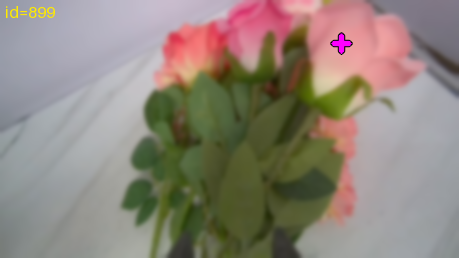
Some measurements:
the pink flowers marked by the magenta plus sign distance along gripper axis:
67 millimetres
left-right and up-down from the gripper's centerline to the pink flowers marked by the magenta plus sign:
right: 66 millimetres, up: 76 millimetres
